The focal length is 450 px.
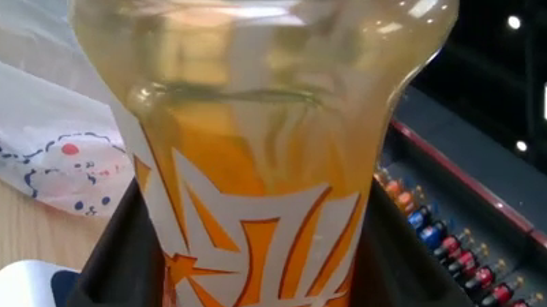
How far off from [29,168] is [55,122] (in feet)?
0.135

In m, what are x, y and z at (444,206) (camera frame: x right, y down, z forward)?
(0.930, 0.299, 2.567)

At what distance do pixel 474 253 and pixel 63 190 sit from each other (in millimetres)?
2372

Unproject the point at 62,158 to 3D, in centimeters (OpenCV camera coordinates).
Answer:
(-15.1, 0.4, 30.3)

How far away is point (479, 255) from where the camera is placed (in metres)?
2.328

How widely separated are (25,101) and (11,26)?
0.186 meters

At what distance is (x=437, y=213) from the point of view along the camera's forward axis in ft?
8.327

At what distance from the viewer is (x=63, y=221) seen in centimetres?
34.8

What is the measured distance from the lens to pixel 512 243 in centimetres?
236.3

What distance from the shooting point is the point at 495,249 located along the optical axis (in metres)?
2.346

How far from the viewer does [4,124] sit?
0.924ft

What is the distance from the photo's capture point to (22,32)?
1.372ft

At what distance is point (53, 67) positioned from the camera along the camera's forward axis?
43.0cm

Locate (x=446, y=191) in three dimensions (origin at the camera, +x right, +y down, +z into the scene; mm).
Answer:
(970, 222, 2644)

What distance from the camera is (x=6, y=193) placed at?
312 mm
